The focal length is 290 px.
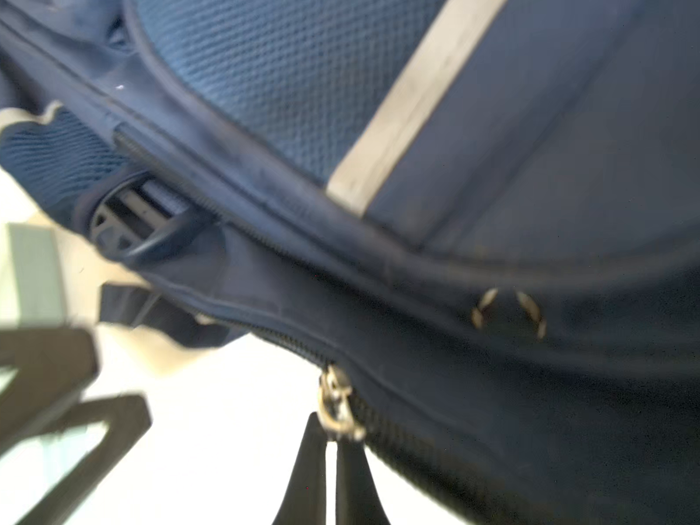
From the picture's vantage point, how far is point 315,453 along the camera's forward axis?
7.3cm

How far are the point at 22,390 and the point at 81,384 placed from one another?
0.01 metres

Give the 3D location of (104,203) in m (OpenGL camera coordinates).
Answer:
(-0.096, 0.022, -0.108)

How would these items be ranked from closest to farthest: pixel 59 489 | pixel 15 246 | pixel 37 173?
1. pixel 59 489
2. pixel 37 173
3. pixel 15 246

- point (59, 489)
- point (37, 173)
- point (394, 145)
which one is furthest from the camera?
point (37, 173)

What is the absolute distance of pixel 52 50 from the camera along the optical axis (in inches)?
3.94

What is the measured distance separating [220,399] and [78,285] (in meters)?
0.14

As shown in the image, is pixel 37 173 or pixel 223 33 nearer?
pixel 223 33

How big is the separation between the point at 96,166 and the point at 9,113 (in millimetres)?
62

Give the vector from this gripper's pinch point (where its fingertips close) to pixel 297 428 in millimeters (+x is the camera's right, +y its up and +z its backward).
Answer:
(-18, -28, -50)

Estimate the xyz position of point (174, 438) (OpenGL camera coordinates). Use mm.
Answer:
(-103, -96, -166)

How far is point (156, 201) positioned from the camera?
10.3 cm

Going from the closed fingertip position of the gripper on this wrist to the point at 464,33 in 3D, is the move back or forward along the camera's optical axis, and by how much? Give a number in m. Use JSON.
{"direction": "back", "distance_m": 0.038}

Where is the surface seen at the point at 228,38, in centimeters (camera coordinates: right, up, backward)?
(-2.9, 5.0, -6.8)

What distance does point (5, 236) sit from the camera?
192 millimetres

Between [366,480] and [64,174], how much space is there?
161 millimetres

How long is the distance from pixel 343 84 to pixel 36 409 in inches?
3.86

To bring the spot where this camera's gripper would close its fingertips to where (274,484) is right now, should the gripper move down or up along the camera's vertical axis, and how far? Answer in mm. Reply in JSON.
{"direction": "down", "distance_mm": 56}

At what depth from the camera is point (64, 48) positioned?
0.10m

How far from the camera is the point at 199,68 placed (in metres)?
0.07

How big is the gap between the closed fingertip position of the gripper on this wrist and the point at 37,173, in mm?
163

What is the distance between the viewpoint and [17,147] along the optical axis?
12.4 cm

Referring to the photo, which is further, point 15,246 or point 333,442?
point 15,246

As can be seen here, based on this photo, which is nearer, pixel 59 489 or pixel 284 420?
pixel 59 489

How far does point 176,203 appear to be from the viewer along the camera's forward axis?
0.10 meters

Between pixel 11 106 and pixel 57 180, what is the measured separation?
0.04 meters

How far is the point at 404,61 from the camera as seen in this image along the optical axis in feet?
0.20
